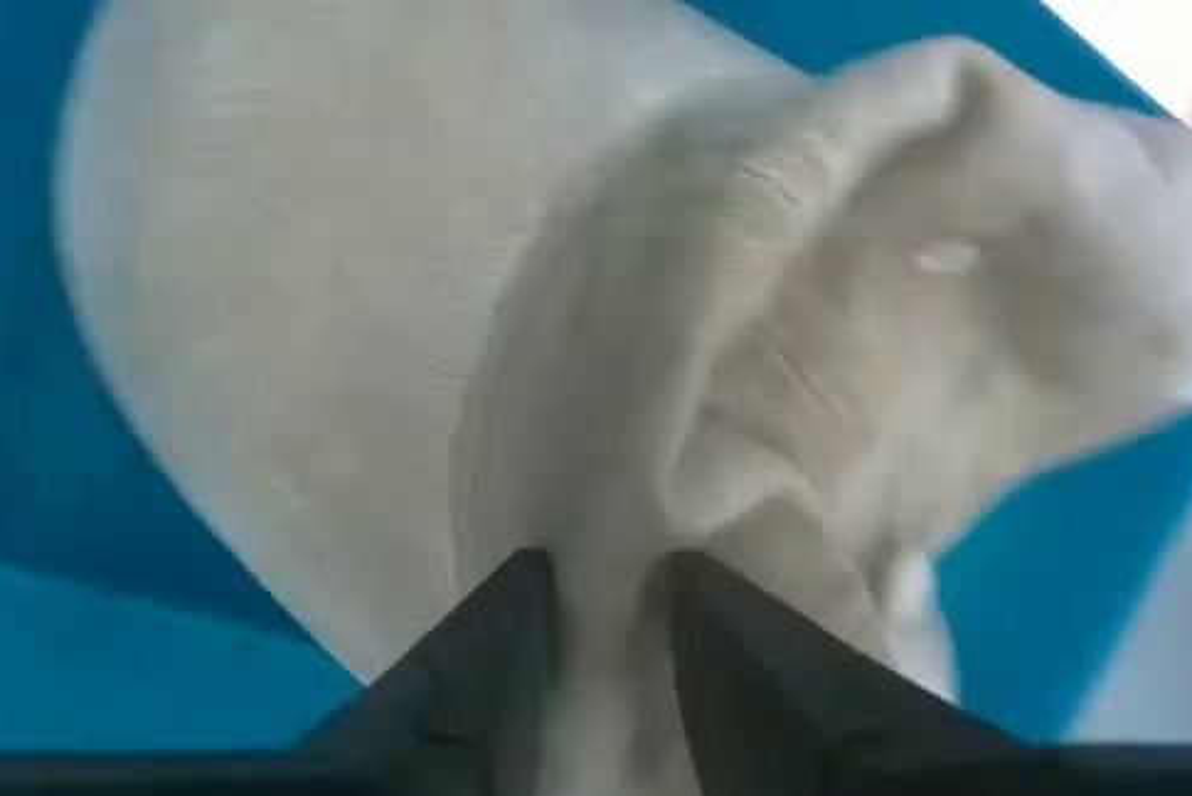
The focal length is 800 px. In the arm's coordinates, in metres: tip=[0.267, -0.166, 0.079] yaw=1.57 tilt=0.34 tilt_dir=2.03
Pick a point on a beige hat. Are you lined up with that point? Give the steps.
Beige hat: pixel (609, 555)
Spot straight below the gripper: (621, 583)
Offset right in the image: about -0.003 m
Offset up in the image: about 0.006 m
Image right, in the arm's axes = (cos(yaw), sin(yaw)) = (cos(1.57), sin(1.57)) = (0.001, 1.000)
Image up, in the arm's axes = (-sin(yaw), cos(yaw)) = (-1.000, 0.001)
Move = offset right * image right + offset up * image up = -0.003 * (0.001, 1.000) + 0.006 * (-1.000, 0.001) = (-0.006, -0.003) m
New position = tip + move = (0.267, -0.166) + (-0.006, -0.003) = (0.261, -0.169) m
Length of the move = sqrt((-0.006)^2 + (-0.003)^2) = 0.007 m
Lined up (within 0.02 m)? 0.007 < 0.02, so yes
